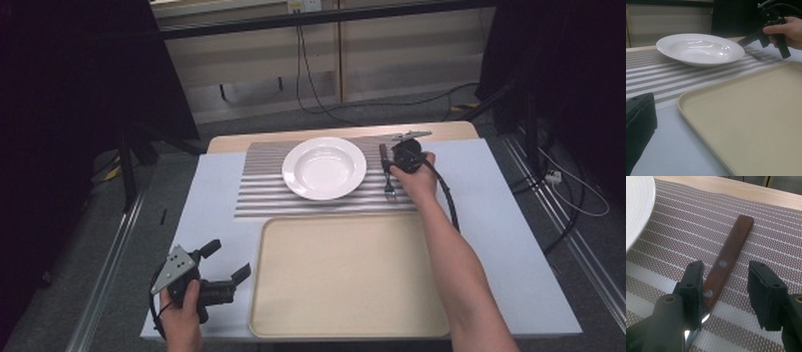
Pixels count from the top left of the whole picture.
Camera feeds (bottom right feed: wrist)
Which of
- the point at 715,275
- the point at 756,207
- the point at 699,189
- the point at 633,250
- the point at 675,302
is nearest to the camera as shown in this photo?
the point at 675,302

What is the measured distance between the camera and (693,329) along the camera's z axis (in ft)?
0.25

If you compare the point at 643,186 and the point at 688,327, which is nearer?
the point at 688,327

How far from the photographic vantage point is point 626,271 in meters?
0.13

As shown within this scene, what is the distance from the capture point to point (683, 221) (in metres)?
0.16

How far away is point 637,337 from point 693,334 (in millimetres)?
46

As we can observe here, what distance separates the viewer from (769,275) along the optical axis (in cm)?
8.0

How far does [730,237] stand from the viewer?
136mm

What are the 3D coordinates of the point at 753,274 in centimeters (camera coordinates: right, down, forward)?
(2.2, 0.6, 8.7)

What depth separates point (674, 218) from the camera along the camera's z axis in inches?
6.35

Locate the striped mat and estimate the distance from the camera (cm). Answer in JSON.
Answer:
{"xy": [777, 242], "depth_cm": 14.5}

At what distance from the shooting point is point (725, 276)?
0.12 meters

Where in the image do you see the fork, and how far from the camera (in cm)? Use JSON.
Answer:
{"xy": [726, 258], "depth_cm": 12.5}

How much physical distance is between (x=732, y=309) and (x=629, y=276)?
3.28 inches

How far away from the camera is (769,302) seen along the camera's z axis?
72 mm

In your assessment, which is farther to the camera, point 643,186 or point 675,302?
point 643,186

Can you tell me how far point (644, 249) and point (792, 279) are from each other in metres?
0.12

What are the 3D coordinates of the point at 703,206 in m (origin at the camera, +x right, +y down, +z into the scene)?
(-0.012, -0.064, 0.178)
